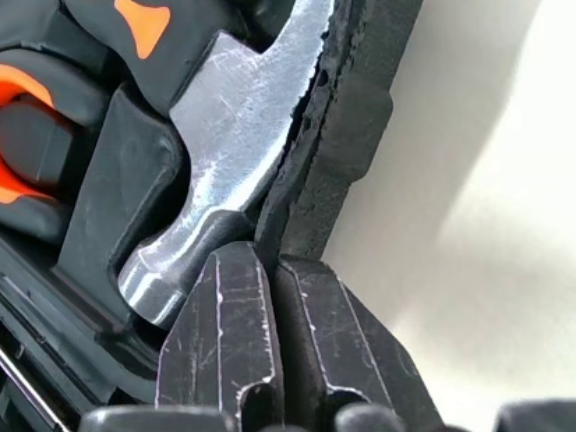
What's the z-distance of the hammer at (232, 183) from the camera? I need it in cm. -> 11.6
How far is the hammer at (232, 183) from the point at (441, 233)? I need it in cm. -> 4.5
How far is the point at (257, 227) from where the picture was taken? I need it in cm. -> 10.8
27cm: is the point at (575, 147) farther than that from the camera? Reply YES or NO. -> NO
